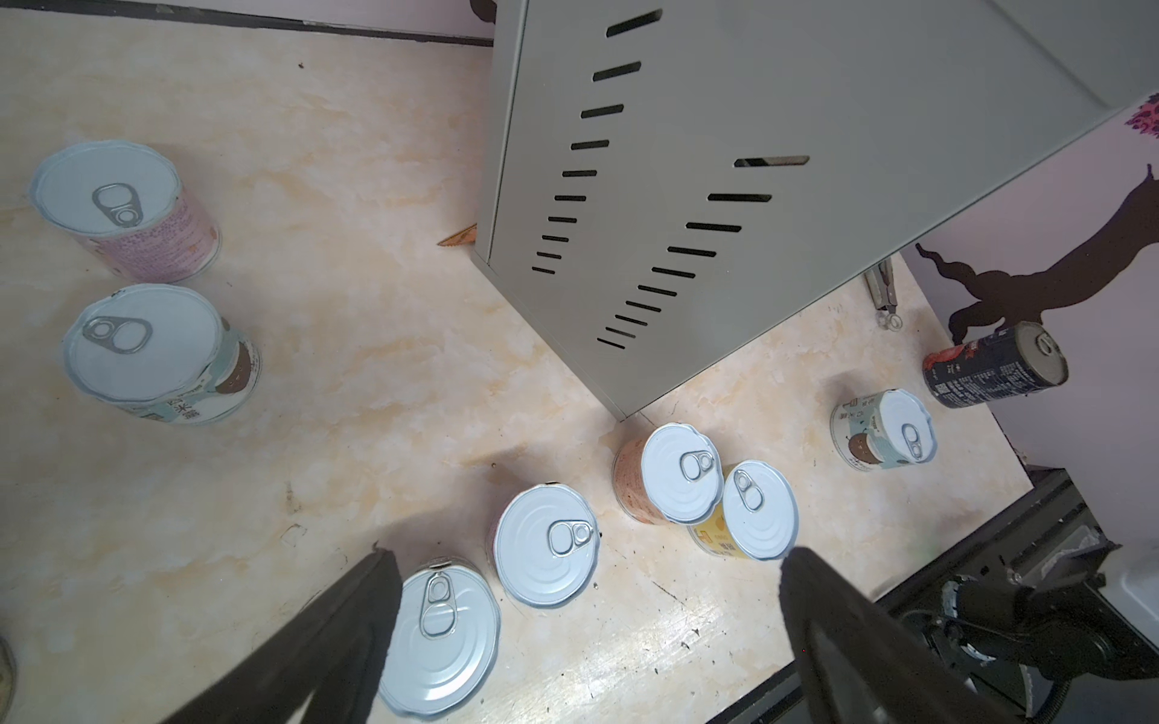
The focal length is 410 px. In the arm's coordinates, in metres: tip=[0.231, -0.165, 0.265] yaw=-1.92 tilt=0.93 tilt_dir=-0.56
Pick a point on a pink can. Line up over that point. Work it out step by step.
Pink can: pixel (106, 189)
Where the gripper would land: (500, 556)
Gap right in the image ~ -0.279 m
Gap up in the image ~ 0.209 m
Image right, in the arm's axes = (cos(yaw), sin(yaw)) = (cos(-1.92), sin(-1.92)) = (-0.342, -0.940)
Image up, in the arm's axes = (-sin(yaw), cos(yaw)) = (0.940, -0.342)
Move = gap right * image right + gap up * image up = -0.279 * (-0.342, -0.940) + 0.209 * (0.940, -0.342) = (0.292, 0.191) m
New position = tip + move = (0.231, -0.165) + (0.292, 0.191) = (0.523, 0.026) m
Length of the move = sqrt(0.292**2 + 0.191**2) = 0.349 m
Lined up to begin with (within 0.02 m)? 0.349 >= 0.02, so no
